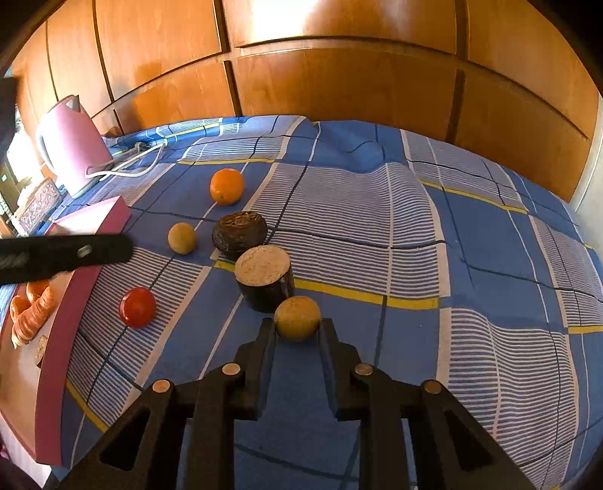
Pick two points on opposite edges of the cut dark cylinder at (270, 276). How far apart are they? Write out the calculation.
True size ≈ 3.2 cm
Opposite edges: (240, 289), (291, 268)
Size in the image = √((291 - 240)² + (289 - 268)²) = 55 px
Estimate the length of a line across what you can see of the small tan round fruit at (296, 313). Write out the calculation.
True size ≈ 2.4 cm
Opposite edges: (292, 297), (304, 340)
Size in the image = √((304 - 292)² + (340 - 297)²) = 45 px
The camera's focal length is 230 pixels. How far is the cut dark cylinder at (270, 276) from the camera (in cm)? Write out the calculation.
Distance from the camera = focal length × true size / size in the image = 230 × 3.2 / 55 = 13.4 cm
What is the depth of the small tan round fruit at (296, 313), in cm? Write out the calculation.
Distance from the camera = focal length × true size / size in the image = 230 × 2.4 / 45 = 12.3 cm
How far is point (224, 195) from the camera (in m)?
0.21
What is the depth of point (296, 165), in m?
0.26
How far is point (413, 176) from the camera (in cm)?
20.2
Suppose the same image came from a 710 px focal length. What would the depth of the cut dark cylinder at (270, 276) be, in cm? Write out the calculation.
Distance from the camera = focal length × true size / size in the image = 710 × 3.2 / 55 = 41.3 cm
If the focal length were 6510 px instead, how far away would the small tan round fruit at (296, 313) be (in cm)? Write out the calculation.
Distance from the camera = focal length × true size / size in the image = 6510 × 2.4 / 45 = 347.2 cm
